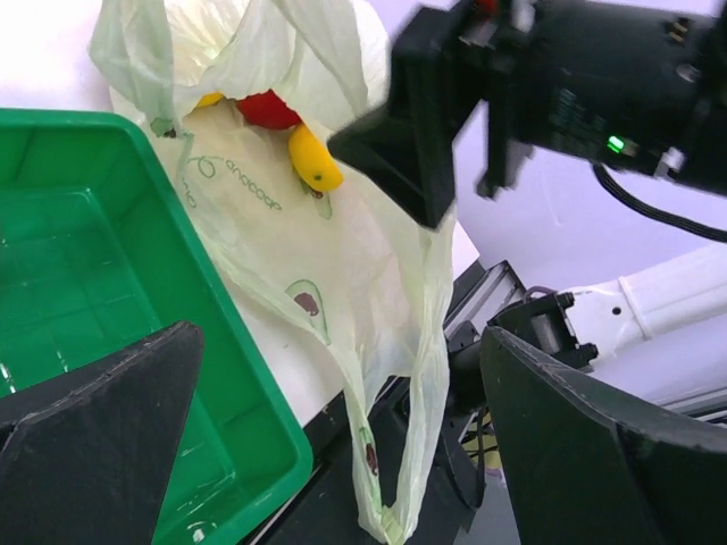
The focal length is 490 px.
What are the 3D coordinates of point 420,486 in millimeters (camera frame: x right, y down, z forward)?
(40, 150, 343)

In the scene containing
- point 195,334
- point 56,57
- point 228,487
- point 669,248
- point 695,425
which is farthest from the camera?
point 669,248

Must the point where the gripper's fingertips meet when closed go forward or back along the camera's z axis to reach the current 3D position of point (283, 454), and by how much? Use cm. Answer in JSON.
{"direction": "forward", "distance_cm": 13.2}

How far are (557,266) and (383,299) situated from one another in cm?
35.1

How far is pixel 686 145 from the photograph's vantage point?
167mm

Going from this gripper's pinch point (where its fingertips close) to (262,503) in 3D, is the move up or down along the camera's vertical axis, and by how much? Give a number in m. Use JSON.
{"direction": "down", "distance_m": 0.099}

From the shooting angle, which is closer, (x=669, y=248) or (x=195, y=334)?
(x=195, y=334)

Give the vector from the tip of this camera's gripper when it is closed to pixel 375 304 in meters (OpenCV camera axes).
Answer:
(0.019, 0.014, 0.343)

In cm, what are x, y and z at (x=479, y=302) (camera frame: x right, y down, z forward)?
(15.5, 4.0, 66.0)

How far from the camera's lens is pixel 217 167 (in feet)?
1.387

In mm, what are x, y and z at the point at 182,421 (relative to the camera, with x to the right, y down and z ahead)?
(-50, 41, 133)

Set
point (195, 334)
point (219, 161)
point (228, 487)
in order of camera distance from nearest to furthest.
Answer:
point (195, 334), point (228, 487), point (219, 161)

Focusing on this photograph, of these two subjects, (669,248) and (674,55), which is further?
(669,248)

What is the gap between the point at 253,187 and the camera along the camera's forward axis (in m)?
0.446

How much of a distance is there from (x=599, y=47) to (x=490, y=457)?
0.429m

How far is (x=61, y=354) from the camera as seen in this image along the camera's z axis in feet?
0.871

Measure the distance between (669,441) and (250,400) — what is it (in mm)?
254

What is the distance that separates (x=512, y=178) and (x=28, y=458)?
19.7cm

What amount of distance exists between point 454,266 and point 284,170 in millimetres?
277

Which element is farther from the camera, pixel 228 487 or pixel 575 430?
pixel 228 487

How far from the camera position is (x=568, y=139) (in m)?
0.188

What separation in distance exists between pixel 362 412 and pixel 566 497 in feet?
0.931

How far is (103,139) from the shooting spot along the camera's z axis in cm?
29.3

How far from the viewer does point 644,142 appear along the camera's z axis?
17.4 cm

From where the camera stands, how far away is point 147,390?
11.1 centimetres

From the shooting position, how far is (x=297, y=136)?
1.579ft

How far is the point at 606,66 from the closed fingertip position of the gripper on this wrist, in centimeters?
12.9
